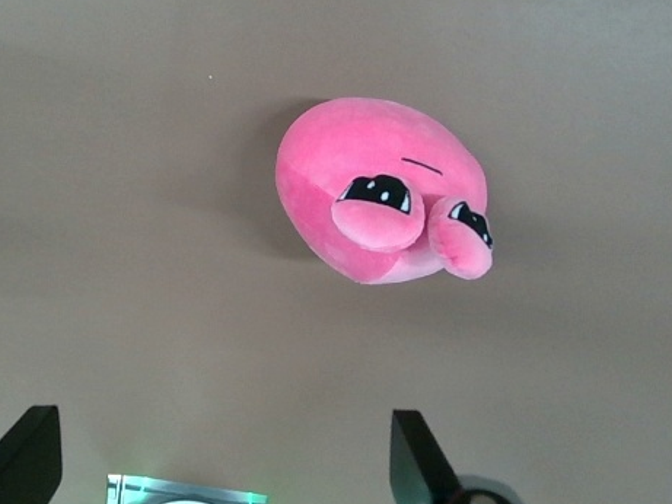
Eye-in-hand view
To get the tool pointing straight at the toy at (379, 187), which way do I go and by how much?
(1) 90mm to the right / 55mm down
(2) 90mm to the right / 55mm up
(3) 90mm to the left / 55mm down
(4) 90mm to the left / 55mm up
(2)
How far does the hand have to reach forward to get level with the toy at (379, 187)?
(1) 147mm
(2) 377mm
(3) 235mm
(3)
